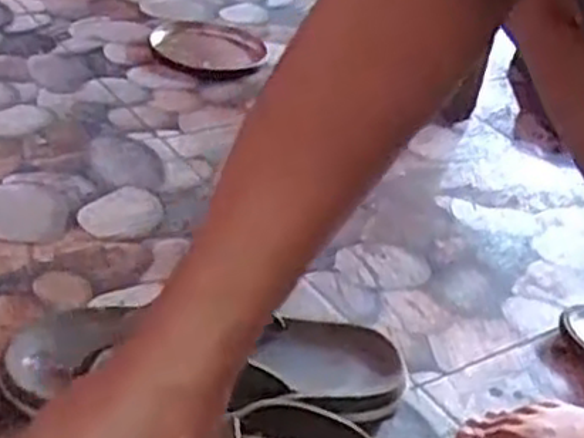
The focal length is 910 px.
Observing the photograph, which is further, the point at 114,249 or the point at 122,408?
the point at 114,249

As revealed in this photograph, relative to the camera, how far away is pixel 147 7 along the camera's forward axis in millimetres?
1299

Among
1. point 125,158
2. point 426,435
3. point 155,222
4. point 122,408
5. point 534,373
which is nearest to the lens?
point 122,408

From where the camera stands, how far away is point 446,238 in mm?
877

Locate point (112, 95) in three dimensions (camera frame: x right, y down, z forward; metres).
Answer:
(-0.204, -0.140, 1.016)

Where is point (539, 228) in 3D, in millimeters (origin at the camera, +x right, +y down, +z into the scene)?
(248, 8, 934)

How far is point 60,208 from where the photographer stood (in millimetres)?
816

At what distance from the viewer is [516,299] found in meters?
0.815

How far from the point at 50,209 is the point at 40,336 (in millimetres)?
213

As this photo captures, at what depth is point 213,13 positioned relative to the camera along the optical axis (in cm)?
129.2

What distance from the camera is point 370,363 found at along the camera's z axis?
2.149ft

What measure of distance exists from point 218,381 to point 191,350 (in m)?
0.018

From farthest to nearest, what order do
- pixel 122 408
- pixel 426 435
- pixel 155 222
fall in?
pixel 155 222
pixel 426 435
pixel 122 408

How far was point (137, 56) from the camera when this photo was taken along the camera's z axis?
1127 millimetres

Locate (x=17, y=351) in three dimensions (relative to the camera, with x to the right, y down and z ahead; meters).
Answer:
(-0.185, 0.089, 0.612)

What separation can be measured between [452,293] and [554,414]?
0.581ft

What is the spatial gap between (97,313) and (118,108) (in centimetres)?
38.3

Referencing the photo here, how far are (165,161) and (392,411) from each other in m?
0.395

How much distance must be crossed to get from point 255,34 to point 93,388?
0.884 m

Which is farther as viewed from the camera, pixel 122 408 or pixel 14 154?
pixel 14 154

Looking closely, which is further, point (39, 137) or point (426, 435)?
point (39, 137)

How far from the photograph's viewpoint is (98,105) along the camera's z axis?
0.994 m

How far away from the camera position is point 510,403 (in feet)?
2.288
